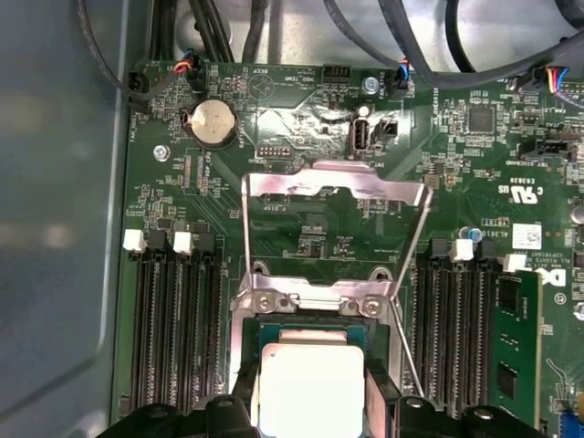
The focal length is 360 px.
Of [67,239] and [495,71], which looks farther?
[495,71]

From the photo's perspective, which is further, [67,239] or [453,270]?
[453,270]

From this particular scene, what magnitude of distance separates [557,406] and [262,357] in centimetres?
13.5

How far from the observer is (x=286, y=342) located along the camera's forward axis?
0.147m

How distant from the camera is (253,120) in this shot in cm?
16.6

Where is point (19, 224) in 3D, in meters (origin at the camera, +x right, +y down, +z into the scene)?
(-0.079, 0.000, 0.105)

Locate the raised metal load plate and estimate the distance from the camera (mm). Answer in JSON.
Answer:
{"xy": [333, 177], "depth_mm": 162}

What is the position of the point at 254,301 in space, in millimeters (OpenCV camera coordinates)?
(-16, 35, 159)

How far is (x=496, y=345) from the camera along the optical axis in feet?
0.500

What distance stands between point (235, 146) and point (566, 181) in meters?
0.153

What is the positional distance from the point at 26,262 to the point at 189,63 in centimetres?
9.5

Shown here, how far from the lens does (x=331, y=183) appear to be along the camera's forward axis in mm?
160

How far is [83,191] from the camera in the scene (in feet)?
0.450

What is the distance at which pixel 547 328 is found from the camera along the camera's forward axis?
16.2cm

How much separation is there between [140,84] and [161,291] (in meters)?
0.092

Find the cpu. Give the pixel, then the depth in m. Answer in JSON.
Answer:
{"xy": [310, 388], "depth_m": 0.146}

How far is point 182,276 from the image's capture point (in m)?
0.160

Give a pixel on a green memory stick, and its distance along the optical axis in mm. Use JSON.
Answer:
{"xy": [516, 347], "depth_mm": 140}

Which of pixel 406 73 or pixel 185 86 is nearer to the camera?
pixel 406 73

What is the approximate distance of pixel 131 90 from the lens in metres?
0.149
